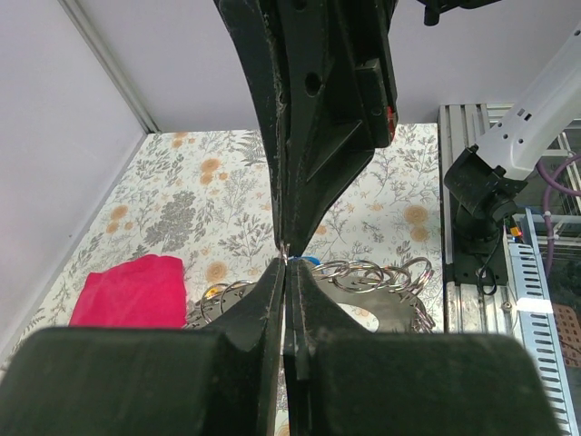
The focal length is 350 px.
[request] Say whether point (461, 187) is located less than 1 m from the camera that shot this. Return a boolean.
[reply] true
[request] Camera distance of point (88, 46)?
[reply] I'd say 0.77 m.
[request] From where the camera sits, does point (70, 176) lie nearer than point (72, 421)? Return a boolean.
[reply] false
[request] What's the z-distance of point (228, 71) from the camera?
[reply] Estimated at 0.78 m.
[request] Find the depth of point (106, 162).
[reply] I'd estimate 0.84 m.
[request] Depth estimate for point (516, 112), please.
[reply] 0.41 m from the camera.
